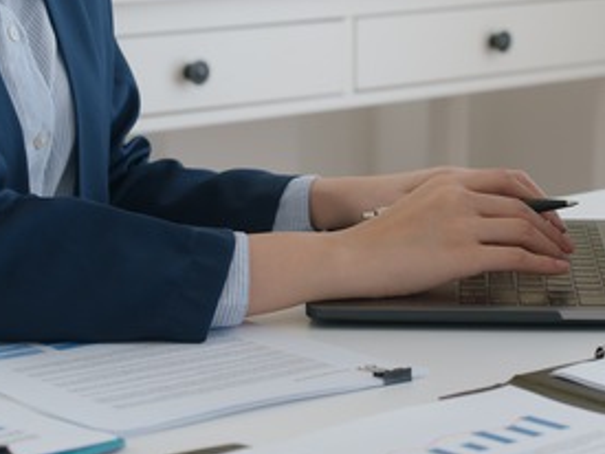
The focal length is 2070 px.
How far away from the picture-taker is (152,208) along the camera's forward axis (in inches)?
68.6

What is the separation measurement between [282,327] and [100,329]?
129 mm

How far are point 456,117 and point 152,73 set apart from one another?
1022mm

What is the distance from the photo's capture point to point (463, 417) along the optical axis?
114 cm

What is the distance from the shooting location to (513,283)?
146 cm

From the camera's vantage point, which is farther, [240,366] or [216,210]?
[216,210]

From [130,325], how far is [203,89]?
143cm

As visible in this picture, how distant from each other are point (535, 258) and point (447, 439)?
34cm

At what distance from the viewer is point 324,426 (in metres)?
1.15

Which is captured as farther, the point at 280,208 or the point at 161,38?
the point at 161,38

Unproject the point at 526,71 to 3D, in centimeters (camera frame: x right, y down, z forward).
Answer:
(34, -23, 310)

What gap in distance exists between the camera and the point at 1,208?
1356 mm

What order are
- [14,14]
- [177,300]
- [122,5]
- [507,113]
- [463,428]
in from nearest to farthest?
[463,428], [177,300], [14,14], [122,5], [507,113]

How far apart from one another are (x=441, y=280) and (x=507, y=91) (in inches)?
90.7

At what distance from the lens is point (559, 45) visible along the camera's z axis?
3.14 metres

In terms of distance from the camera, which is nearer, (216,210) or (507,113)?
(216,210)

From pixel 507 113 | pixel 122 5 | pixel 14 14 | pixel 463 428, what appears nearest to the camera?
pixel 463 428

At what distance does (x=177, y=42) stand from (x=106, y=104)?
40.2 inches

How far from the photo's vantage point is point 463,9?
3019mm

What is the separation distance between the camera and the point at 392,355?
1309 mm

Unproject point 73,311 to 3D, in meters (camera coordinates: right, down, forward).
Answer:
(-0.15, 0.05, 1.33)

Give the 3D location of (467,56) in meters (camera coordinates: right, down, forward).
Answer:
(0.24, -0.25, 3.03)

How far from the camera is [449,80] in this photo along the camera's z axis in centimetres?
302
